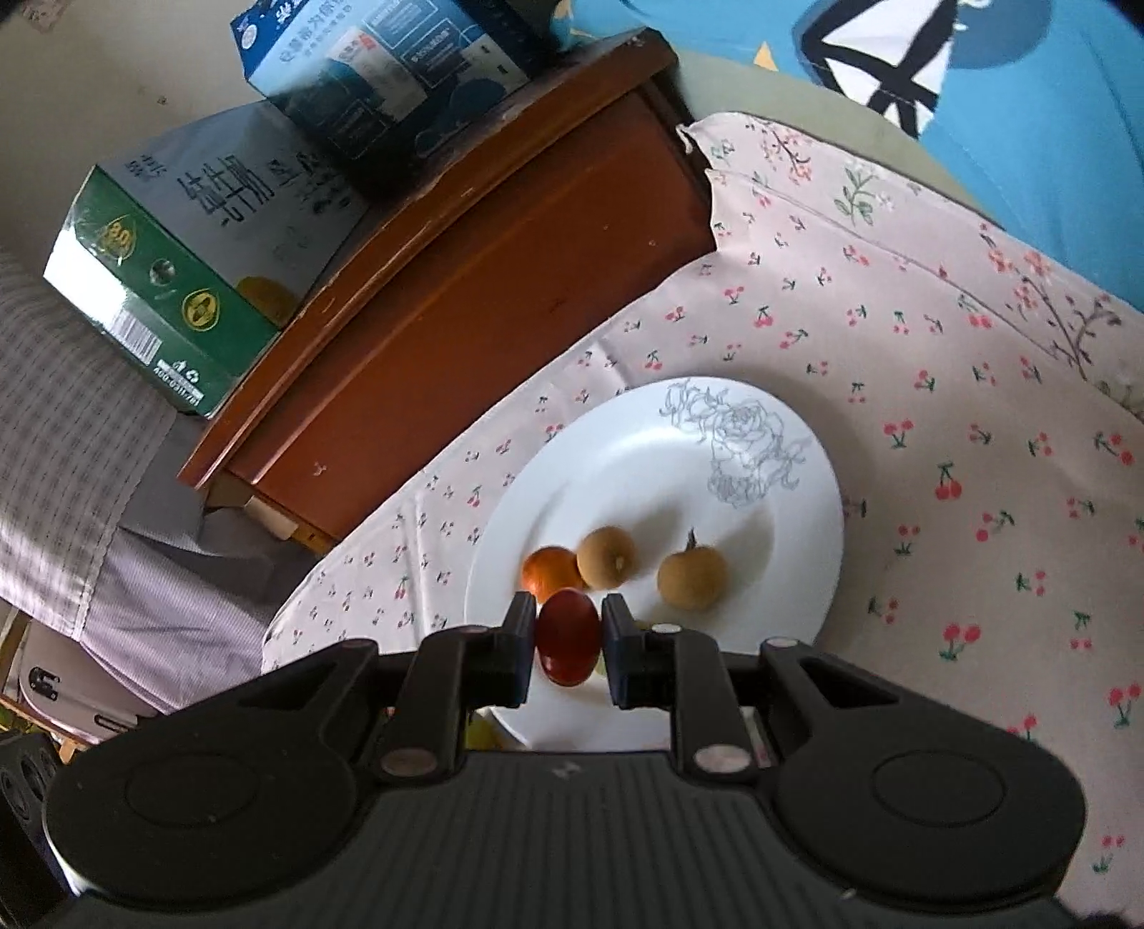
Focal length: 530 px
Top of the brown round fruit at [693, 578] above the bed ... 0.027 meters.
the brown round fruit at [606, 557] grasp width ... 0.029 meters.
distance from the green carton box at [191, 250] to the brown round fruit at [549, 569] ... 0.308 meters.
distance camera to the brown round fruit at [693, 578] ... 0.206 meters.
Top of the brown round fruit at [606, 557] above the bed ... 0.027 meters.
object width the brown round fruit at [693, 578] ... 0.027 meters.
